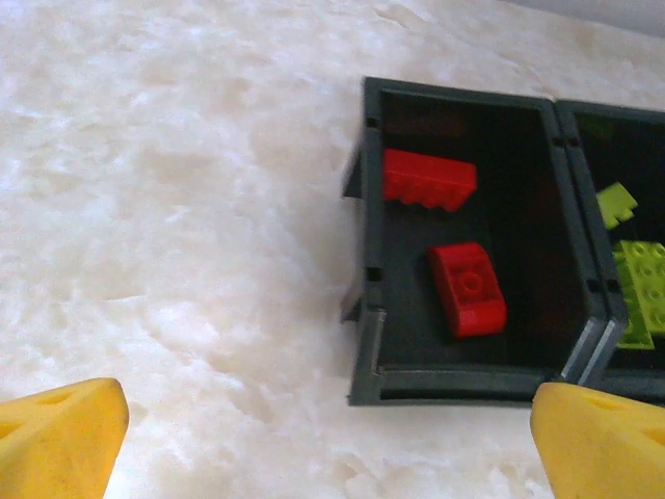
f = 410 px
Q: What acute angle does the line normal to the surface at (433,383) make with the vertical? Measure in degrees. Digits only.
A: 51
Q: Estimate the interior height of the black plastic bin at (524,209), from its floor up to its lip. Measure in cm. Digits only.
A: 7.7
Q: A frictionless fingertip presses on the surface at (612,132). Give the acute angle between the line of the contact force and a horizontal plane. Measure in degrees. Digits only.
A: 2
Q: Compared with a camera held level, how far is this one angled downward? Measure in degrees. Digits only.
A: 65
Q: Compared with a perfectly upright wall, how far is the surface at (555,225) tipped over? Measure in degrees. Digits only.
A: 0
